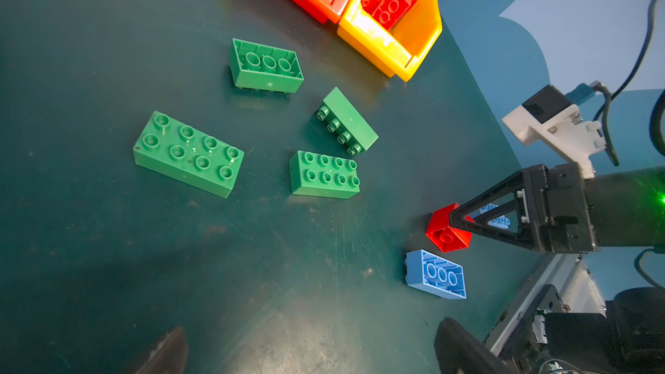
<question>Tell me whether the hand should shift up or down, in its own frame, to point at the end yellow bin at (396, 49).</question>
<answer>up</answer>
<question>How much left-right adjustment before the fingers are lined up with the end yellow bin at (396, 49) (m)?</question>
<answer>0.119 m to the right</answer>
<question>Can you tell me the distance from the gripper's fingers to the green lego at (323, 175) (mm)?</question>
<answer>~137 mm</answer>
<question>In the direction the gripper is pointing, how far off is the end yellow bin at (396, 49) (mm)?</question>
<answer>~294 mm</answer>
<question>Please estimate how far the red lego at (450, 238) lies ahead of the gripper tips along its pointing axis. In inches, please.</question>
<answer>~6.7 in</answer>
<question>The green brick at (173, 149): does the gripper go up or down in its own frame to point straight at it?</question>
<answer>up</answer>
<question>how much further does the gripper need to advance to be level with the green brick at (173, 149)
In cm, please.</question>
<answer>~9.4 cm</answer>
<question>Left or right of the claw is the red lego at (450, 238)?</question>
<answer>right</answer>
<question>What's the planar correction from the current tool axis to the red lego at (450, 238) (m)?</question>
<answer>0.169 m to the right, 0.085 m down</answer>
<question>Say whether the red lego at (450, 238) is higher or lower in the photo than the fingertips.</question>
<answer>higher</answer>
